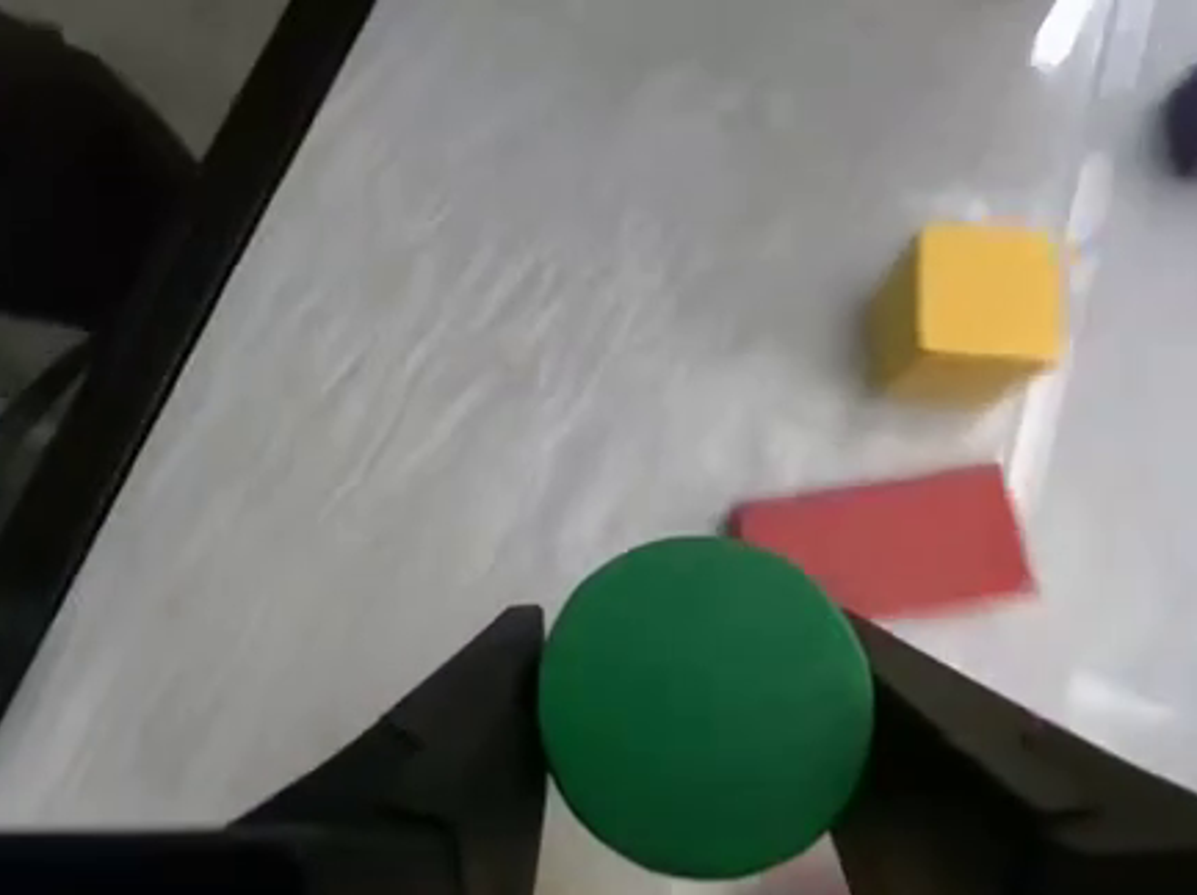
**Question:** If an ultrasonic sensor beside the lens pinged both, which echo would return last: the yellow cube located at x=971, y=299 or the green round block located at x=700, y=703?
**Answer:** the yellow cube

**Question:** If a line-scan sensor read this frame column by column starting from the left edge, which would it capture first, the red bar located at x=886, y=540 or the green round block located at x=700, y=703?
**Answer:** the green round block

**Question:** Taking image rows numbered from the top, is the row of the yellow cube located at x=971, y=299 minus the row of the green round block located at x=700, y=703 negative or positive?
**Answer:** negative

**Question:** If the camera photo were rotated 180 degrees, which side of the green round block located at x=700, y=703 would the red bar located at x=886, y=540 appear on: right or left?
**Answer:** left

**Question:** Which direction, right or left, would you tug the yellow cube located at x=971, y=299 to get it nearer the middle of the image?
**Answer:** left

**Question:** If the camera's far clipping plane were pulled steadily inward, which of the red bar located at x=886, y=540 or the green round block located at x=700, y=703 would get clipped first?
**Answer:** the red bar

